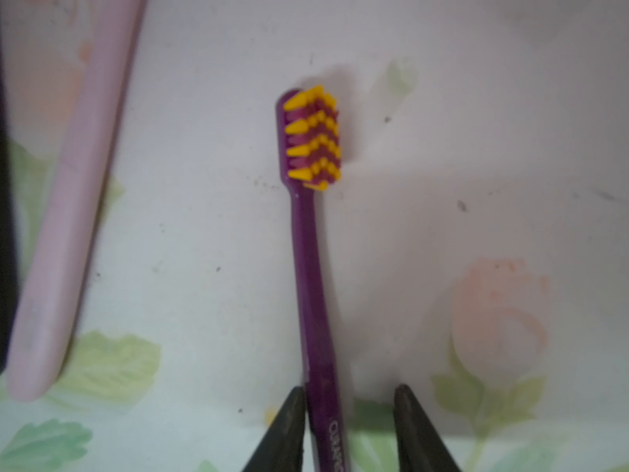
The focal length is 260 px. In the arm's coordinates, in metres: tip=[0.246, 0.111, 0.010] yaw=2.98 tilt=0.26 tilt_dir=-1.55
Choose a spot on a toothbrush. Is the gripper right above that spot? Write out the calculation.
Toothbrush: at (47, 307)
Going straight down, the gripper lands at: (350, 391)
Offset right in the image ≈ -0.107 m
Offset up in the image ≈ 0.030 m
Image right, in the arm's axes = (cos(yaw), sin(yaw)) = (cos(2.98), sin(2.98)) = (-0.987, 0.161)
Image up, in the arm's axes = (-sin(yaw), cos(yaw)) = (-0.161, -0.987)
Move = offset right * image right + offset up * image up = -0.107 * (-0.987, 0.161) + 0.030 * (-0.161, -0.987) = (0.101, -0.047) m
Goal = tip + move = (0.246, 0.111) + (0.101, -0.047) = (0.347, 0.064) m
Distance to move = sqrt(0.101^2 + (-0.047)^2) = 0.111 m
Lined up (within 0.02 m)? 0.111 >= 0.02, so no
